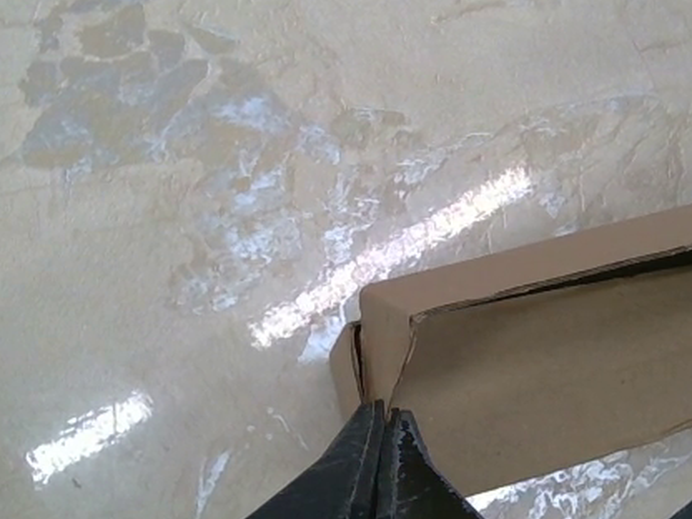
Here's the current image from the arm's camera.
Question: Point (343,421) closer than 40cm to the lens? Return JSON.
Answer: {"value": true}

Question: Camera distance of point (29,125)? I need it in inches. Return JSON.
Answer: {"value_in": 11.0}

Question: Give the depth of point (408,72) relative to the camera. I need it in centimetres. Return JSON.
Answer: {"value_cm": 29.0}

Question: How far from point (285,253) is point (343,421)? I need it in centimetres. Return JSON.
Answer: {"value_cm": 7.2}

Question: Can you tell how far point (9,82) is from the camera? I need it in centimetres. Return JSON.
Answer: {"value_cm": 28.3}

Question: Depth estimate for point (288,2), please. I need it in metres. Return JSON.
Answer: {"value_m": 0.296}

